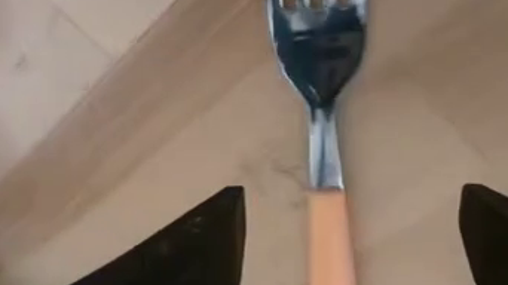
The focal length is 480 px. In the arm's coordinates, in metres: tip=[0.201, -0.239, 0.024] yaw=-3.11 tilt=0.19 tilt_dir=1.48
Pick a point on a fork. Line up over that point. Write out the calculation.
Fork: pixel (318, 30)
Where the gripper would land: (345, 128)
Error right in the picture ≈ -0.008 m
Error up in the picture ≈ 0.030 m
Picture right, in the arm's axes = (cos(yaw), sin(yaw)) = (cos(-3.11), sin(-3.11)) = (-1.000, -0.032)
Picture up, in the arm's axes = (-sin(yaw), cos(yaw)) = (0.032, -1.000)
Move = error right × picture right + error up × picture up = -0.008 × (-1.000, -0.032) + 0.030 × (0.032, -1.000) = (0.009, -0.030) m
New position = tip + move = (0.201, -0.239) + (0.009, -0.030) = (0.210, -0.269) m
Length of the move = √(0.009² + (-0.030)²) = 0.031 m
Lined up before the move (within 0.02 m)? 0.031 ≥ 0.02, so no
